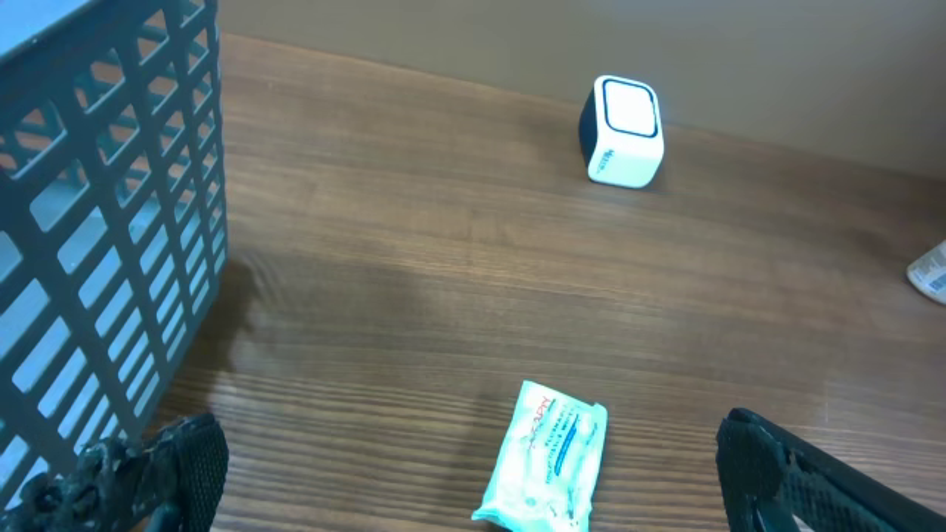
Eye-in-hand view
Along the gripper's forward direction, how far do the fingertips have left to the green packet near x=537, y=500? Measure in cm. Approx. 13.9 cm
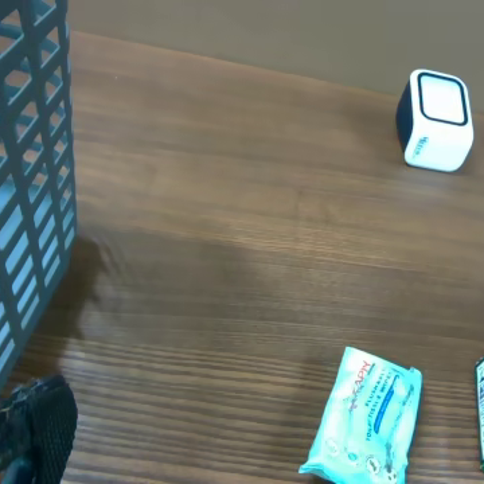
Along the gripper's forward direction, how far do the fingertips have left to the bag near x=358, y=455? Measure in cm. Approx. 13.9 cm
